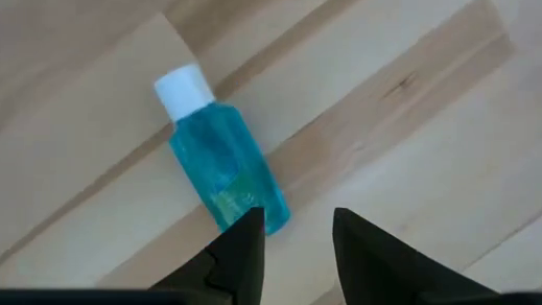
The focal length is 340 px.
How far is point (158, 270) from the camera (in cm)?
18.1
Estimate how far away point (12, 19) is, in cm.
14.9
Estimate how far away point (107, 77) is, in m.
0.158
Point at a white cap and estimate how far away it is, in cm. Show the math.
Pixel: (182, 89)
Edges: (162, 102), (205, 80)
Size in the image = √((205 − 162)² + (102 − 80)²) = 48 px
Real size ≈ 2.1 cm
Depth = focal length × real size / size in the image = 340 × 2.1 / 48 = 14.9 cm
